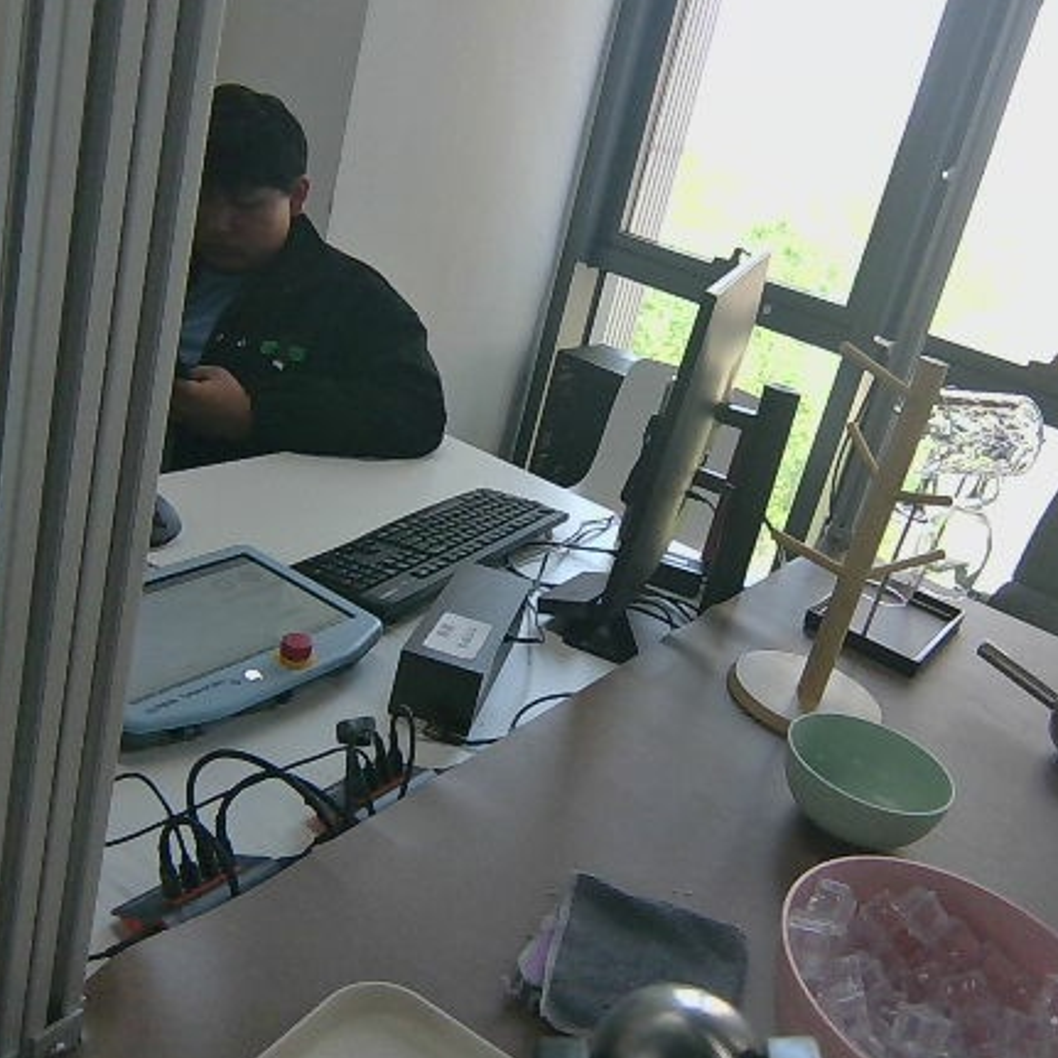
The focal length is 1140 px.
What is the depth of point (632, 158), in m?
3.167
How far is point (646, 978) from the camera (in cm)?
67.2
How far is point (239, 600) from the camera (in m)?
1.120
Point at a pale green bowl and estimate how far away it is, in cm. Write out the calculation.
Position in the image: (892, 808)
Edge pixels: (788, 745), (939, 821)
Span in the image = √((939 - 788)² + (821 - 745)²) = 169 px
True span ≈ 12.8 cm
Distance from the camera = focal length × true span / span in the image = 1140 × 12.8 / 169 = 86.3 cm
